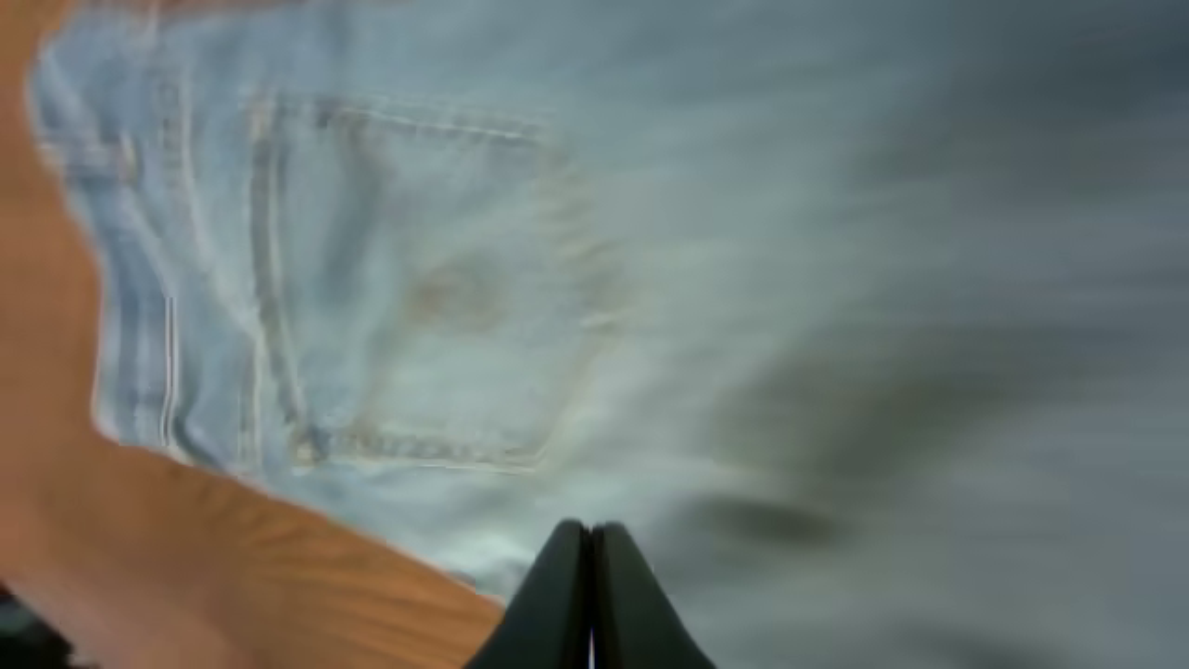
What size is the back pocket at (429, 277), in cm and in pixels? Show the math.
Physical size ≈ 13.3 cm
Edge pixels: (425, 463), (434, 106)
Size in pixels = √((434 − 425)² + (463 − 106)²) = 357 px
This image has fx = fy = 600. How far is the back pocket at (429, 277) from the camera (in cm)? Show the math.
Distance = focal length × physical size ÷ size in pixels = 600 × 13.3 ÷ 357 = 22.4 cm
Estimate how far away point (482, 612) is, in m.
0.264
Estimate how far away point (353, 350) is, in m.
0.246
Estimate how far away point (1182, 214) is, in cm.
11.9
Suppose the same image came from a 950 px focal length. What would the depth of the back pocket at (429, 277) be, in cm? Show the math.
Distance = focal length × physical size ÷ size in pixels = 950 × 13.3 ÷ 357 = 35.4 cm
